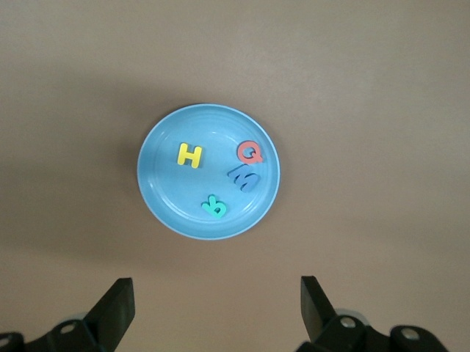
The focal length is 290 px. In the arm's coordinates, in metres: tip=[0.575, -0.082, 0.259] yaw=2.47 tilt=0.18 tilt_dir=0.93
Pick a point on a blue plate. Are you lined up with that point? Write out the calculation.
Blue plate: at (213, 196)
Going straight down, the gripper lands at: (225, 166)
Error right in the picture ≈ -0.018 m
Error up in the picture ≈ -0.043 m
Picture right, in the arm's axes = (cos(yaw), sin(yaw)) = (cos(2.47), sin(2.47)) = (-0.783, 0.622)
Picture up, in the arm's axes = (-sin(yaw), cos(yaw)) = (-0.622, -0.783)
Move = error right * picture right + error up * picture up = -0.018 * (-0.783, 0.622) + (-0.043) * (-0.622, -0.783) = (0.041, 0.022) m
New position = tip + move = (0.575, -0.082) + (0.041, 0.022) = (0.616, -0.060) m
Length of the move = sqrt(0.041^2 + 0.022^2) = 0.047 m
Lined up (within 0.02 m)? 0.047 >= 0.02, so no
